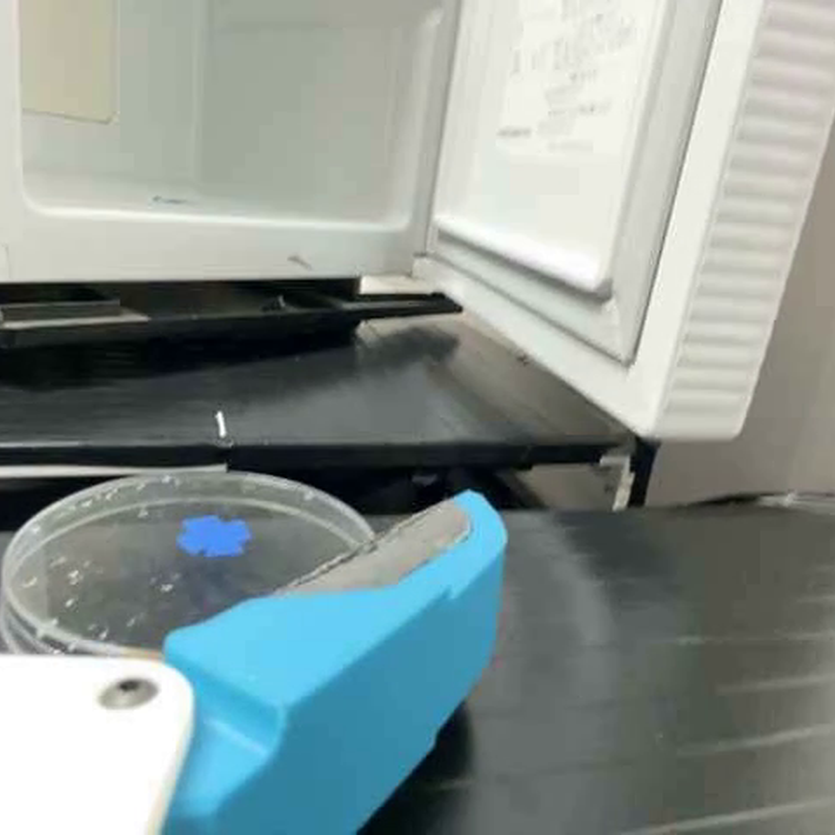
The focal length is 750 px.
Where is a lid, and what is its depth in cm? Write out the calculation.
Pixel: (136, 557)
Edge pixels: (1, 632), (290, 482)
Size in pixels = √((290 - 1)² + (632 - 482)²) = 326 px
Physical size ≈ 8.7 cm
Depth = focal length · physical size / size in pixels = 750 · 8.7 / 326 = 20.0 cm
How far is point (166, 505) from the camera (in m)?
0.218
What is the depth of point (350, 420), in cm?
34.4
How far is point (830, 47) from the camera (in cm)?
22.1
